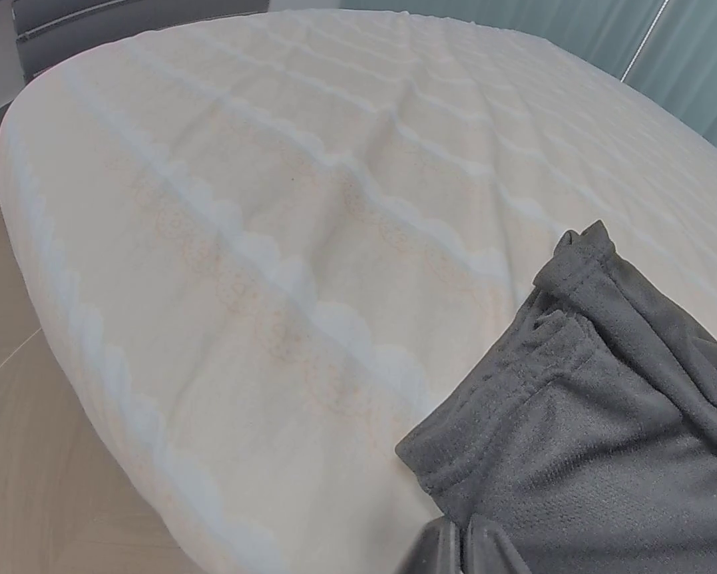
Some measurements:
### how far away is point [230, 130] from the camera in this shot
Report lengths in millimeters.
~226 mm.

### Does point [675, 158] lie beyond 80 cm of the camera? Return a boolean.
False

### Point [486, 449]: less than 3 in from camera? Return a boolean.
False

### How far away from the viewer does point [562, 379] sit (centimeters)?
~11.7 cm.

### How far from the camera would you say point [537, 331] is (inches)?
~5.2 in.

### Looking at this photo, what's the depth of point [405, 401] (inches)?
~4.5 in.

